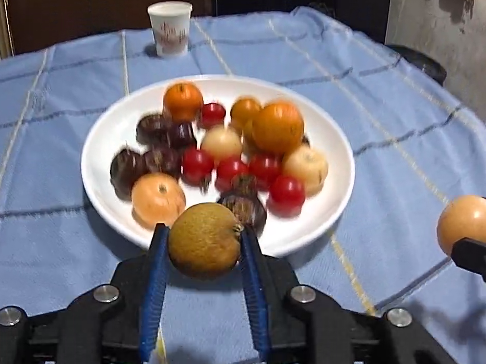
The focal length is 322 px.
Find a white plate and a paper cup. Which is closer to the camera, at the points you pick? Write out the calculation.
White plate: pixel (108, 129), depth ≈ 31.9 cm
Paper cup: pixel (170, 28), depth ≈ 47.8 cm
Depths: 31.9 < 47.8
Answer: white plate
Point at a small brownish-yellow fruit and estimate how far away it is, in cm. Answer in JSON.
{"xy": [206, 247], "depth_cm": 10.6}
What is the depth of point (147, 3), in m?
1.20
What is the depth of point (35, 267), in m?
0.23
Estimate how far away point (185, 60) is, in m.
0.51
